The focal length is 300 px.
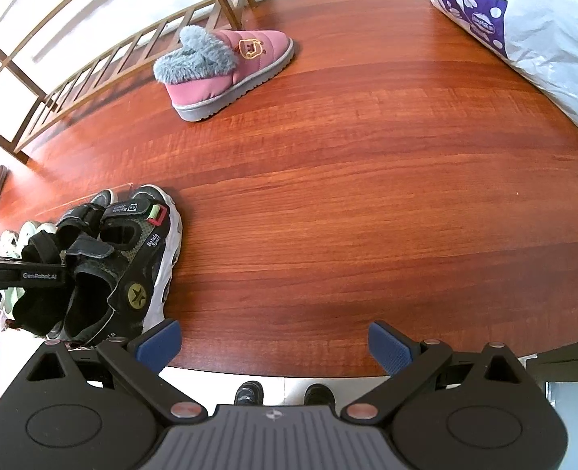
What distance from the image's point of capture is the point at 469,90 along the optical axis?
282 millimetres

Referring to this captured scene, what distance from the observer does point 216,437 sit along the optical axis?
0.045m

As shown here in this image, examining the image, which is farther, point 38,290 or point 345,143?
point 345,143

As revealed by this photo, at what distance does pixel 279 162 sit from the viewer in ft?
0.988

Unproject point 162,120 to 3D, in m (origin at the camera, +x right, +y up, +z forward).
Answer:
(-0.188, 0.175, 0.397)

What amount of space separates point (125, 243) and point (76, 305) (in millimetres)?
75

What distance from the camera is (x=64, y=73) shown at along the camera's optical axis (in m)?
0.600

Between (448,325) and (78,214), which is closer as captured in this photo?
(448,325)

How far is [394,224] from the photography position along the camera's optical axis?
0.244 metres

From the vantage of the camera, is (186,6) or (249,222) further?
(186,6)

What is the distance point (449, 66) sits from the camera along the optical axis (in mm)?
304

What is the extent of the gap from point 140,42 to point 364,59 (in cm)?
58.8

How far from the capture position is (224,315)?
0.249 metres

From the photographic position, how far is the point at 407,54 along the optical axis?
12.95 inches

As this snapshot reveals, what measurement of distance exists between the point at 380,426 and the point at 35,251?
31.5 cm

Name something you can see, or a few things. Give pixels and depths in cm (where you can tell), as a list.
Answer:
- wooden rack (83,69): 55.6 cm
- plastic bag (525,41)

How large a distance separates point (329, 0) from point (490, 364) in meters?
0.623

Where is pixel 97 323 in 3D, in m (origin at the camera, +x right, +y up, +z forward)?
(-0.152, -0.069, 0.194)
